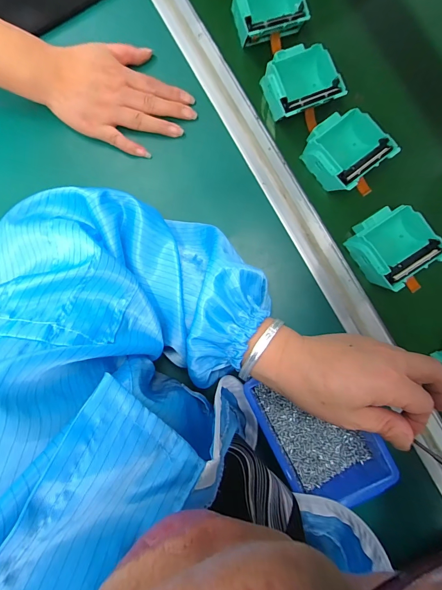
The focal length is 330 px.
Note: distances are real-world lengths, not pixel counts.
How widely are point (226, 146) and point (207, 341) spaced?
248 mm

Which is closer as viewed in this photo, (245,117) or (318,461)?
(318,461)

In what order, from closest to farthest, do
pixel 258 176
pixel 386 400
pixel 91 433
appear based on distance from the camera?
pixel 91 433 → pixel 386 400 → pixel 258 176

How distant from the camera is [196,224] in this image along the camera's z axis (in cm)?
36.6

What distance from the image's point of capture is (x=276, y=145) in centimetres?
39.2

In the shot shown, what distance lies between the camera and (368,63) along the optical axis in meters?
0.411

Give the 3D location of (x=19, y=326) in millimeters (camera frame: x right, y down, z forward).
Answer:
(-124, 20, 201)

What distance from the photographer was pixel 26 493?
13.2 centimetres

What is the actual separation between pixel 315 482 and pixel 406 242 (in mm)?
279

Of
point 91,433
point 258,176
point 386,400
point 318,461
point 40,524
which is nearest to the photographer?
point 40,524

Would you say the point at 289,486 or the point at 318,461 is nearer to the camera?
the point at 289,486

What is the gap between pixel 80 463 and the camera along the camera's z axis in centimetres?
15.0

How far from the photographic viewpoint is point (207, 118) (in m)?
0.390

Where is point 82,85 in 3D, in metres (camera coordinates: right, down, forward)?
(-0.156, -0.236, 0.368)

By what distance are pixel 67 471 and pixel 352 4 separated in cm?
57.1

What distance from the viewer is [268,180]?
382 mm

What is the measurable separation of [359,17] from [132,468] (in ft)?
1.807

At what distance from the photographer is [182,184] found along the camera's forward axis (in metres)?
0.397

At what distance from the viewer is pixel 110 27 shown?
0.408 meters

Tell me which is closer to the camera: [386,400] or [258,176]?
[386,400]

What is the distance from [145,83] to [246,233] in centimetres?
21.0

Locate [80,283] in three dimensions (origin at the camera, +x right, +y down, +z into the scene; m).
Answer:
(-0.100, -0.008, 0.232)

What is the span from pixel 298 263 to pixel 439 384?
178mm
